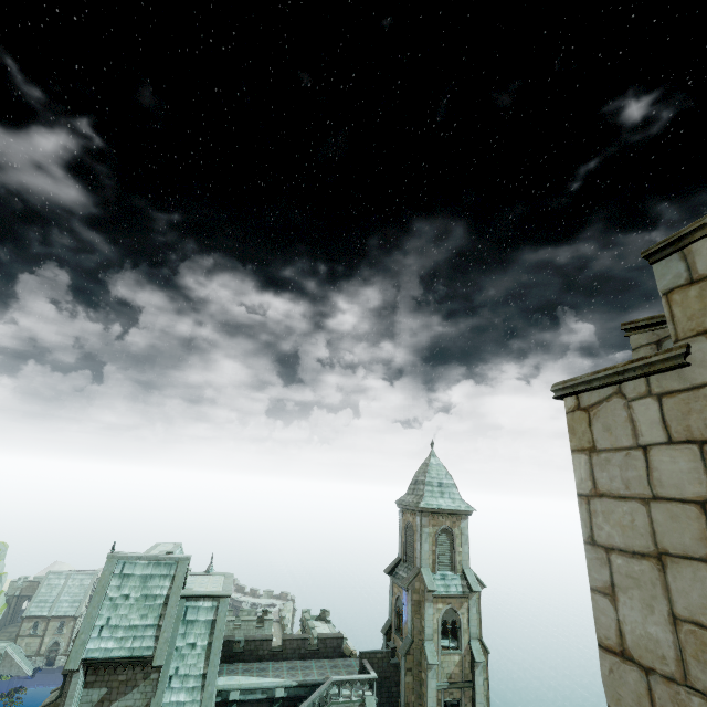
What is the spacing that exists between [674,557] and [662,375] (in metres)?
1.19

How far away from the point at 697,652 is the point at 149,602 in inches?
1248

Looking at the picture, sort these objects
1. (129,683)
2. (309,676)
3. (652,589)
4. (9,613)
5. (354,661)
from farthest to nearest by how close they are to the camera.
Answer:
(9,613) → (354,661) → (309,676) → (129,683) → (652,589)

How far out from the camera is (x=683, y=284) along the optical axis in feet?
8.21

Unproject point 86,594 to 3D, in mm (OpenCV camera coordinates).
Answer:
(-50611, 45791, 67062)

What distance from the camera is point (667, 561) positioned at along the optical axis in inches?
91.4

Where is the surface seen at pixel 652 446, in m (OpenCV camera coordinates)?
(2.13, 0.67, 2.52)

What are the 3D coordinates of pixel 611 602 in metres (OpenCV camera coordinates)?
(1.90, 1.84, 2.61)

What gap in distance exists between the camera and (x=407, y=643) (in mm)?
28641

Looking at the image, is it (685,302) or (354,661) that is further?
(354,661)

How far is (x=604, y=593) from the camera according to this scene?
8.73 ft

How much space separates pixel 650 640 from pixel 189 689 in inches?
1246

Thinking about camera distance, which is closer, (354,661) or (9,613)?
(354,661)

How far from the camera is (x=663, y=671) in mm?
2236

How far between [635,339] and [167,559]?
32148 mm

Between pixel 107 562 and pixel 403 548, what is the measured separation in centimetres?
2435

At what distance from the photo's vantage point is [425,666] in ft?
89.9

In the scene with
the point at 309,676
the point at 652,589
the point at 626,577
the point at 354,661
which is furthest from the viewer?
the point at 354,661

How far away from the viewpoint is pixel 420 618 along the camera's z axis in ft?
95.5

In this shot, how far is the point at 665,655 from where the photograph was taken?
2.24m

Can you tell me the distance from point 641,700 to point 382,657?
3570 cm

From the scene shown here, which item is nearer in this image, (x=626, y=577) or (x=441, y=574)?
(x=626, y=577)

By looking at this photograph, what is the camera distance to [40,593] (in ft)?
214
